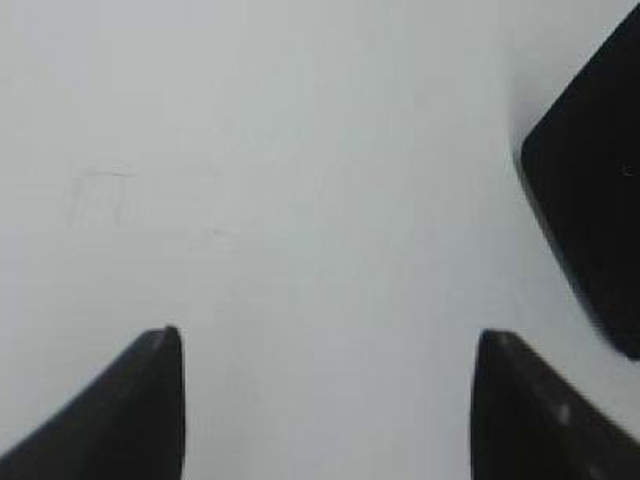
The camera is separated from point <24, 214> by 38.7 cm.
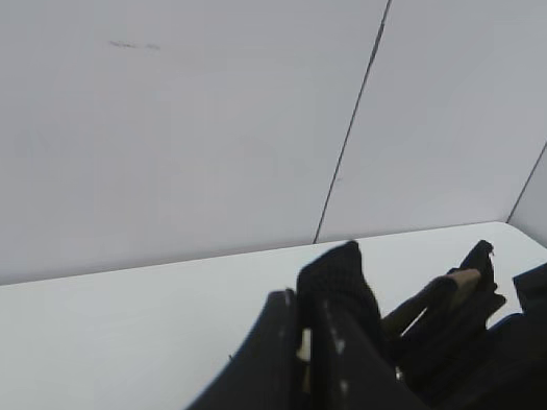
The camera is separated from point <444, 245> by 70.2 cm.
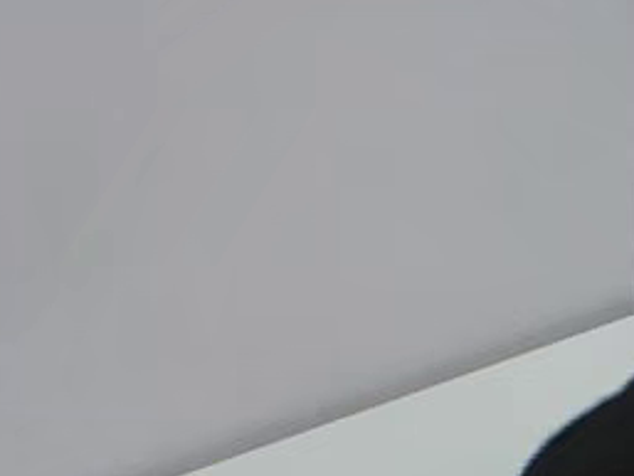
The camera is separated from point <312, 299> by 54.2 cm.
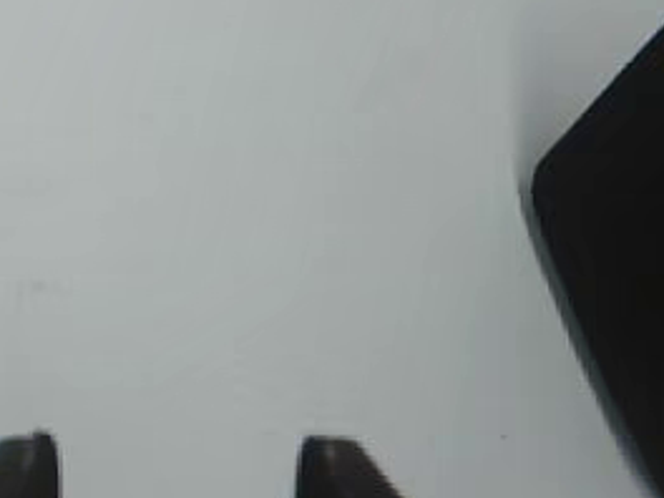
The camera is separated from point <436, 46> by 55.0 cm.
